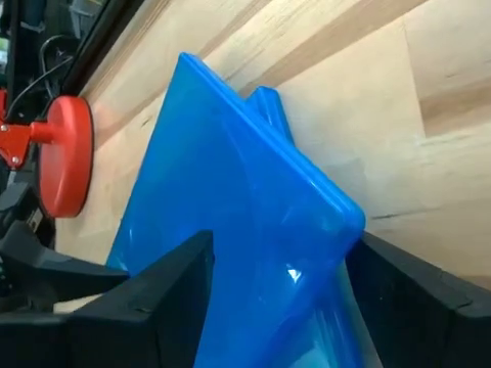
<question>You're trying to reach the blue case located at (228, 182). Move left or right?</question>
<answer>left</answer>
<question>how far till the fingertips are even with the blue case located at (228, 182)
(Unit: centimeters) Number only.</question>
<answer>2.5</answer>
